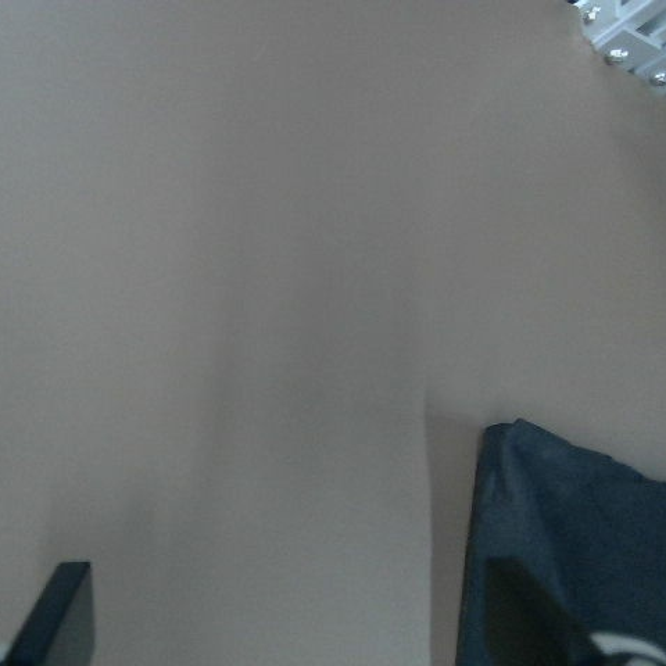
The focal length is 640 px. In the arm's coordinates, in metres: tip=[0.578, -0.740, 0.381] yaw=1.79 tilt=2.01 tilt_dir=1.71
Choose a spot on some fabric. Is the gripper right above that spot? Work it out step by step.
Fabric: at (590, 526)
Spot straight below the gripper: (287, 565)
Error right in the picture ≈ 0.147 m
Error up in the picture ≈ 0.025 m
Picture right, in the arm's axes = (cos(yaw), sin(yaw)) = (cos(1.79), sin(1.79)) = (-0.217, 0.976)
Picture up, in the arm's axes = (-sin(yaw), cos(yaw)) = (-0.976, -0.217)
Move = error right · picture right + error up · picture up = 0.147 · (-0.217, 0.976) + 0.025 · (-0.976, -0.217) = (-0.056, 0.138) m
Target = tip + move = (0.578, -0.740) + (-0.056, 0.138) = (0.522, -0.602) m
Length of the move = √((-0.056)² + 0.138²) = 0.149 m
Lined up (within 0.02 m)? 0.149 ≥ 0.02, so no
